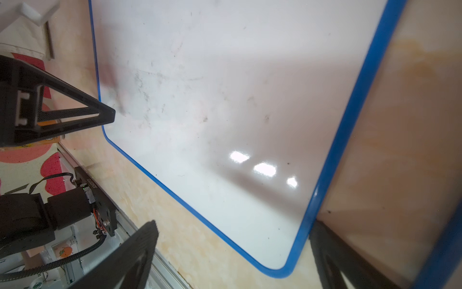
What movement along the gripper's own three axes takes its tips to the thin blue strip located at (371, 62), in mm? Format: JSON Positive means right and down and forward.
=> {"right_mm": 59, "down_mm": -85, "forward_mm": 14}
Teleop question: on the wrist feed, do I drive up or down to aim at the whiteboard located at (230, 82)? Format: JSON
=> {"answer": "up"}
Distance the end effector must still advance to draw even with the whiteboard located at (230, 82), in mm? Format: JSON
=> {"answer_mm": 50}
